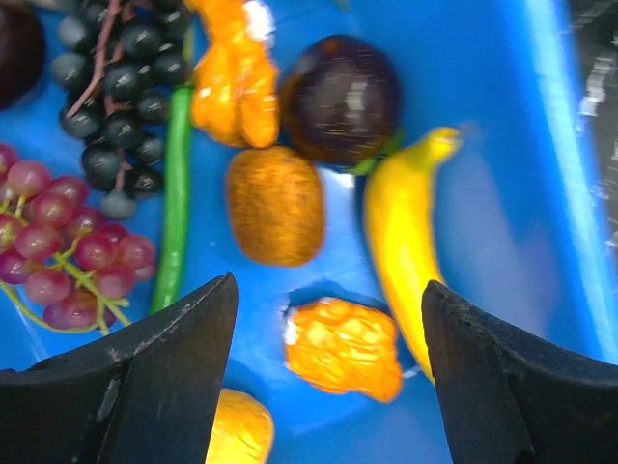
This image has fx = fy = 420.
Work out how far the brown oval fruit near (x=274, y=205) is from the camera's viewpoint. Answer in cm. 20.7 cm
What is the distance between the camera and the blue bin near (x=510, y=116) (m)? 0.146 m
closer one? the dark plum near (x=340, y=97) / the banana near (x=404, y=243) the dark plum
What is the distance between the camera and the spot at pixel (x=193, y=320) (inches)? 4.2 in
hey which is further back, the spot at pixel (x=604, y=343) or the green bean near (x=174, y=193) the green bean near (x=174, y=193)
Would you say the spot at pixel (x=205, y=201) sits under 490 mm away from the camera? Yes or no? yes
